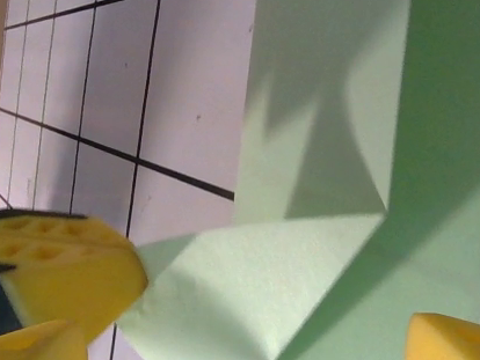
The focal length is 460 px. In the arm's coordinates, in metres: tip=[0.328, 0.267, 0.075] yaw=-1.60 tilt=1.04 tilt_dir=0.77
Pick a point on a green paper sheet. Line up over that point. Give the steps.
Green paper sheet: pixel (275, 315)
Going straight down, the gripper lands at: (411, 313)
Error right in the image ≈ -0.027 m
Error up in the image ≈ 0.000 m
Image right, in the arm's axes = (cos(yaw), sin(yaw)) = (cos(-1.60), sin(-1.60)) = (-0.029, -1.000)
Image up, in the arm's axes = (-sin(yaw), cos(yaw)) = (1.000, -0.029)
Move = error right × image right + error up × image up = -0.027 × (-0.029, -1.000) + 0.000 × (1.000, -0.029) = (0.001, 0.027) m
Goal = tip + move = (0.328, 0.267) + (0.001, 0.027) = (0.329, 0.294) m
Length of the move = √(0.001² + 0.027²) = 0.027 m
Lined up before the move (within 0.02 m)? 0.027 ≥ 0.02, so no
